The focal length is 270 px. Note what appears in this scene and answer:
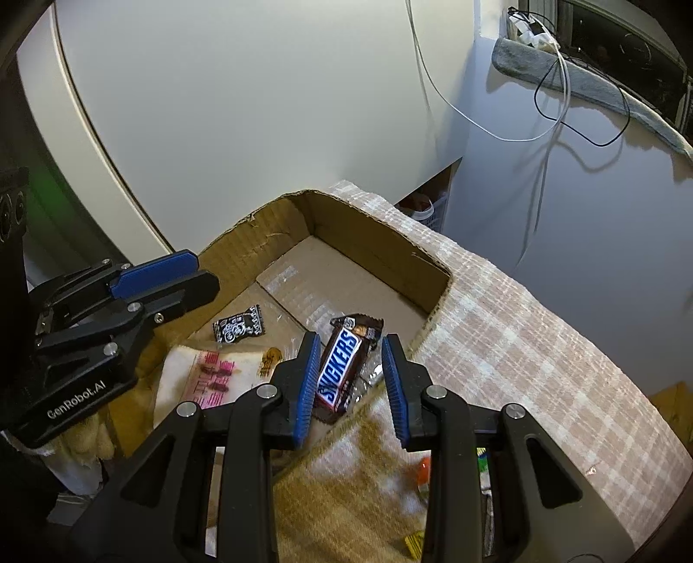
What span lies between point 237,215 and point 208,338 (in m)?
0.136

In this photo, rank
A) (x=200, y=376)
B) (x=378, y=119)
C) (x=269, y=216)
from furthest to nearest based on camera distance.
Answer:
(x=378, y=119), (x=269, y=216), (x=200, y=376)

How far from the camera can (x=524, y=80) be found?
325 millimetres

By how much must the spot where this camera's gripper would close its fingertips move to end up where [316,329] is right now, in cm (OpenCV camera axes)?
(-2.6, 1.0, 8.2)

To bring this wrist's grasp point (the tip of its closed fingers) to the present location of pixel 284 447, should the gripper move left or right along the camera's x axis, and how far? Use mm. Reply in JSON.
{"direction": "left", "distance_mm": 19}

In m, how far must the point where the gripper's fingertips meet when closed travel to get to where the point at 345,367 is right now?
0.050

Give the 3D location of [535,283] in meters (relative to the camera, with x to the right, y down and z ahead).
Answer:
(0.525, 0.033, 0.609)

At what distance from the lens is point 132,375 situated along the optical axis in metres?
0.073

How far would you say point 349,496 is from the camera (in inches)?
5.33

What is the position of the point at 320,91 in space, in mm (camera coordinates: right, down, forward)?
(-31, -202, 247)

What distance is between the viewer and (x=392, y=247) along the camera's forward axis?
0.199m

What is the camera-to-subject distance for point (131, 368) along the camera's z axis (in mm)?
73

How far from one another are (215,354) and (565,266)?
718mm

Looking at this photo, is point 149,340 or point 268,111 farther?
point 268,111

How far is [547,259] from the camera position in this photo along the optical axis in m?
0.538

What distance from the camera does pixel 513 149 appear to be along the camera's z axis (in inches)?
17.92

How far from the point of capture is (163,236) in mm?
218

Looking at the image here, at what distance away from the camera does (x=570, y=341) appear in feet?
0.573

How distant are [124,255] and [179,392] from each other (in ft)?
0.456

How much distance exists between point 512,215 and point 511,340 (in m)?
0.508

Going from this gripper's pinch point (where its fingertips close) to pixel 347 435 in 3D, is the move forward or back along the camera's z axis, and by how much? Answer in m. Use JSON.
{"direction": "forward", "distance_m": 0.035}

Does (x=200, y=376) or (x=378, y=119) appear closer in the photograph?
(x=200, y=376)

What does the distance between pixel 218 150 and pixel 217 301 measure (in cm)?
14.5

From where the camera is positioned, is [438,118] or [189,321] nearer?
[189,321]

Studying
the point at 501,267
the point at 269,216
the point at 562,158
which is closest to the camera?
the point at 269,216

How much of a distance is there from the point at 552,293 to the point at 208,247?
77.5 cm

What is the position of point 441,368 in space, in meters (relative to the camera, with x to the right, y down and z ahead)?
(0.071, 0.074, 0.186)
